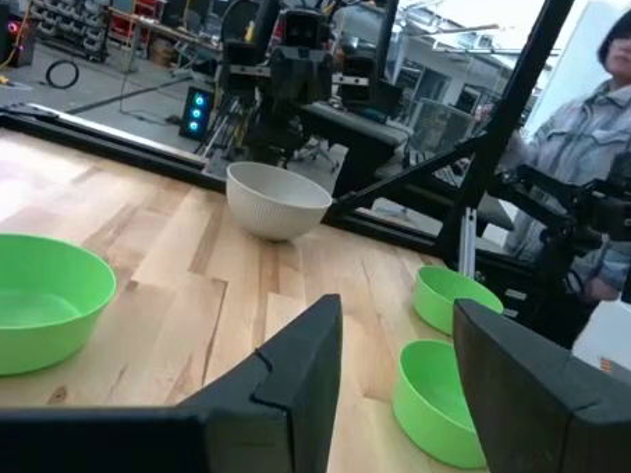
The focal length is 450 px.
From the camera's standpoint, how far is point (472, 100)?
13.159ft

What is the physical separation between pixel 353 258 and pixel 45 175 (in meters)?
0.420

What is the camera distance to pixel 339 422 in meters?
0.363

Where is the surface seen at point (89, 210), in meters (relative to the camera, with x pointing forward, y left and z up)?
(0.543, 0.258, 0.030)

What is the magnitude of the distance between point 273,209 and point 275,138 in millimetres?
183

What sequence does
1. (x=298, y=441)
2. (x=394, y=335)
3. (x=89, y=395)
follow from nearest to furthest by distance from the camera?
(x=298, y=441) → (x=89, y=395) → (x=394, y=335)

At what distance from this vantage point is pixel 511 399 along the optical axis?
72 mm

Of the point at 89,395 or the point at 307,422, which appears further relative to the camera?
the point at 89,395

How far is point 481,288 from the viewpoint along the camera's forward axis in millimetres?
577

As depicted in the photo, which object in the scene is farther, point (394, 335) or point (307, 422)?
point (394, 335)

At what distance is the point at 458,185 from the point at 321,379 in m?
0.766

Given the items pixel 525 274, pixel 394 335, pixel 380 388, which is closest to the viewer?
pixel 380 388

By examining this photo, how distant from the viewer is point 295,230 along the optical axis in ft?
1.972

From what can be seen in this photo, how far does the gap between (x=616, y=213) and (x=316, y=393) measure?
761 mm

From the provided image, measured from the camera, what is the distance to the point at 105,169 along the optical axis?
2.201 feet

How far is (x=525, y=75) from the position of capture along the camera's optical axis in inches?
26.39

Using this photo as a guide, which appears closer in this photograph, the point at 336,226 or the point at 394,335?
the point at 394,335

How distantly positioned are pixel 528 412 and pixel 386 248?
720 millimetres

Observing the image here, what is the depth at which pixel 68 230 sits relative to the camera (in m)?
0.490

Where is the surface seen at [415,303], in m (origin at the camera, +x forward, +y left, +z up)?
(0.583, -0.132, -0.089)

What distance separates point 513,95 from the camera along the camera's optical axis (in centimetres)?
68.8

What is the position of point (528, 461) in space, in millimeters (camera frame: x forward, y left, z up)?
(67, -33, -35)

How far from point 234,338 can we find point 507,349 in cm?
36.8
